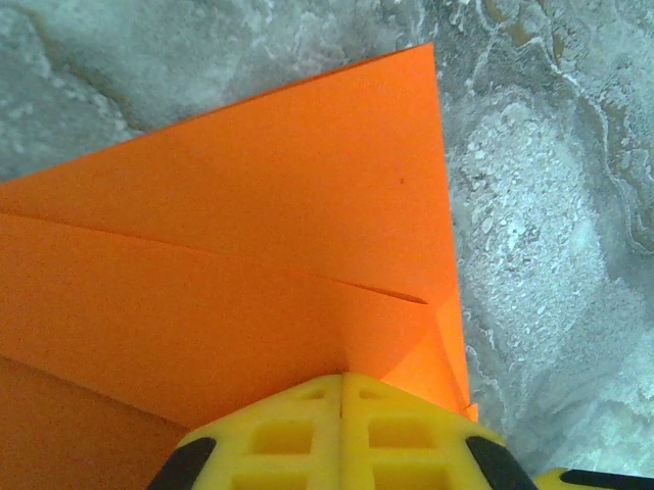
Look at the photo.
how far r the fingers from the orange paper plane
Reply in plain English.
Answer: Straight-line range from the fingertips to the orange paper plane: 4.4 centimeters.
